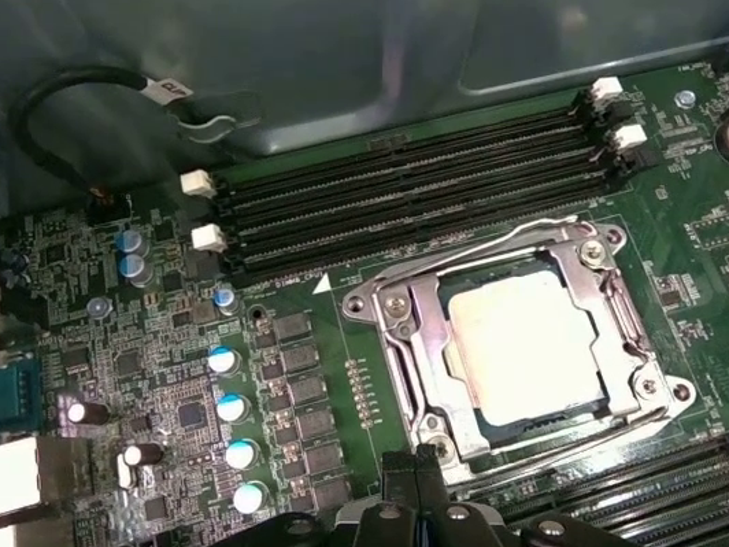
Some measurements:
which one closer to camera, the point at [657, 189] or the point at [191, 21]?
Between the point at [657, 189] and the point at [191, 21], the one closer to the camera is the point at [191, 21].
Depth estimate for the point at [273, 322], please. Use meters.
The point at [273, 322] lies at roughly 0.18 m from the camera.
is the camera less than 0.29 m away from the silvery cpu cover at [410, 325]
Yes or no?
Yes
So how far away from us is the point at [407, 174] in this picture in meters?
The estimated depth of the point at [407, 174] from the camera is 0.19 m.
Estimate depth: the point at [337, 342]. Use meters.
The distance from the camera to the point at [337, 342] is 0.18 m.
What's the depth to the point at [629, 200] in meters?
The photo places the point at [629, 200] at a depth of 0.19 m.
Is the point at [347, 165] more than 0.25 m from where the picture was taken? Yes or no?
No
